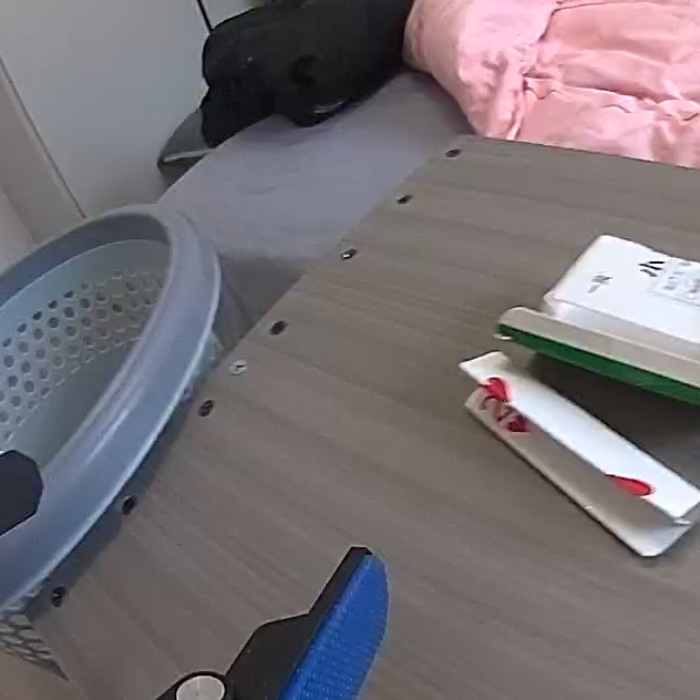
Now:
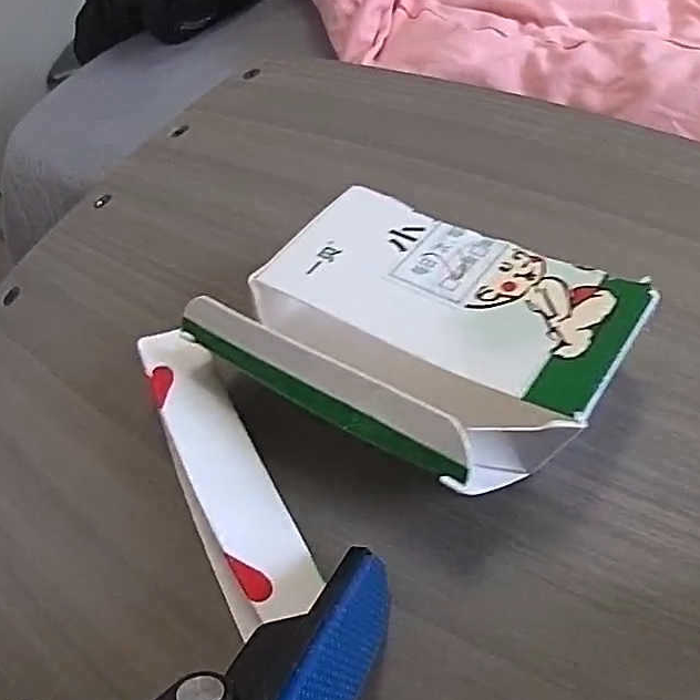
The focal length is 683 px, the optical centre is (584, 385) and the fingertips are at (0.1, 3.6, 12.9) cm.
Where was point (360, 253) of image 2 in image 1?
[624, 278]
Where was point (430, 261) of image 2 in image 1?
[674, 282]
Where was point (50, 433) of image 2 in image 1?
[364, 425]
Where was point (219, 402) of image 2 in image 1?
[542, 386]
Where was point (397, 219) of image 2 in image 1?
[641, 256]
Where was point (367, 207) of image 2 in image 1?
[618, 249]
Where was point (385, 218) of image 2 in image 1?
[634, 256]
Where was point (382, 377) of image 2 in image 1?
[669, 351]
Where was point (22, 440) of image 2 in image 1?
[335, 433]
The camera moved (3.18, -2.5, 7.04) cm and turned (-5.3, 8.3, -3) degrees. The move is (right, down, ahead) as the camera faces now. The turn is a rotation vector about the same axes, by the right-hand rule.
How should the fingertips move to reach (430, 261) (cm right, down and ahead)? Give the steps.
Match in image 1: (674, 282)
Lens distortion: small
Without the rotation = (674, 282) rotated by (5.3, -8.3, 3) degrees = (582, 220)
Shift in x = 582 - 430 = 152 px
Pixels from centre = 582 - 584 = -2 px
Depth = (focal length × move right - pixels from centre × move ahead) / shift = (683 × 3.18 - (-2) × 7.04) / 152 = (2171.94 - (-14.08)) / 152 = 2186.02 / 152 = 14.4 cm
Right of the camera = (x - centre x) × depth / focal length = (430 - 584) × 14.4 / 683 = -3.2 cm
Down from the camera = (y - centre y) × depth / focal length = (261 - 385) × 14.4 / 683 = -2.6 cm
Offset = (right, down, depth) - fingertips = (-3.2, -2.6, 14.4) - (0.1, 3.6, 12.9) = (-3.3, -6.2, 1.5) cm
Would closing now pinch that exact spot? no
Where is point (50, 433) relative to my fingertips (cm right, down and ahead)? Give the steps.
Match in image 1: (364, 425)
Lens distortion: too large to triangulate
Depth ≈ 13.8 cm
Right of the camera ≈ -14.0 cm
Down from the camera ≈ 1.3 cm
Offset = (right, down, depth) - fingertips = (-14.0, 1.3, 13.8) - (0.1, 3.6, 12.9) = (-14.1, -2.3, 0.9) cm
Would closing now pinch that exact spot? no
